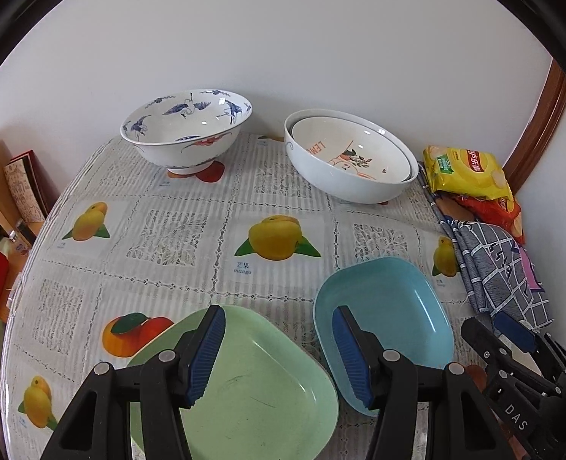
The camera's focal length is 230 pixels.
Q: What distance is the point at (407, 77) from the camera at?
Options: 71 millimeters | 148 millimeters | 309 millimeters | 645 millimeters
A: 309 millimeters
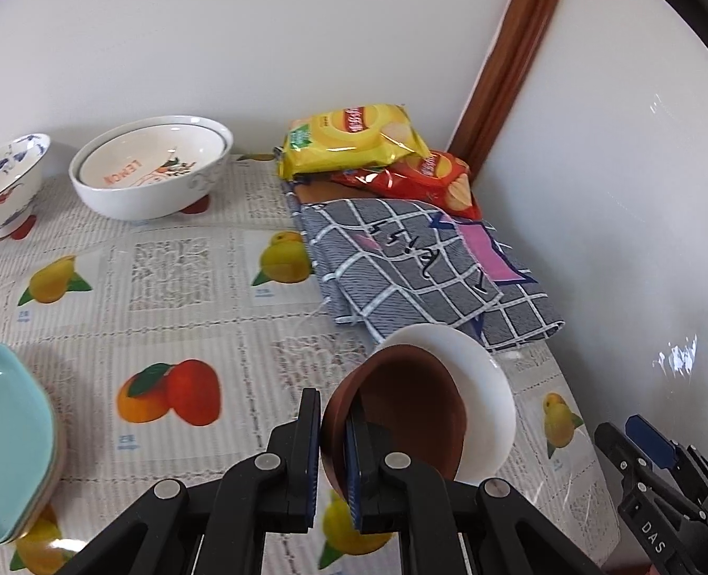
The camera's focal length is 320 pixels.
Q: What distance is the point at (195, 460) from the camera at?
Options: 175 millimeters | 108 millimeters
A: 175 millimeters
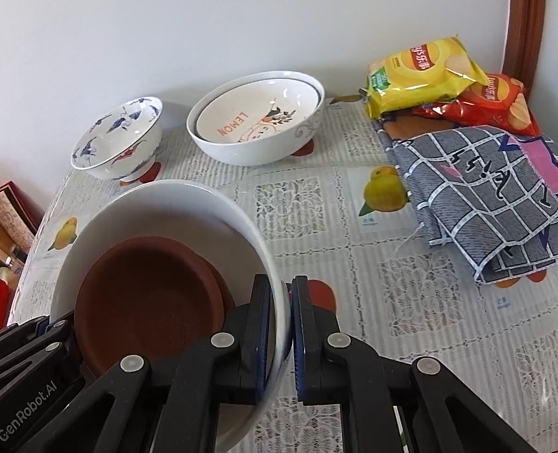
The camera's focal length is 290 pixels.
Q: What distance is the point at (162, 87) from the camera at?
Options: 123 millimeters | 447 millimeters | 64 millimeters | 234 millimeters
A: 447 millimeters
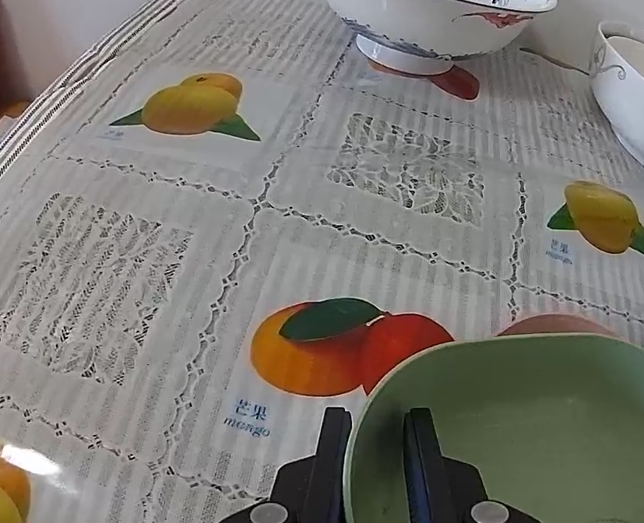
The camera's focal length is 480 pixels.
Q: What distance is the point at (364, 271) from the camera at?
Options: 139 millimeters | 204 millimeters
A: 204 millimeters
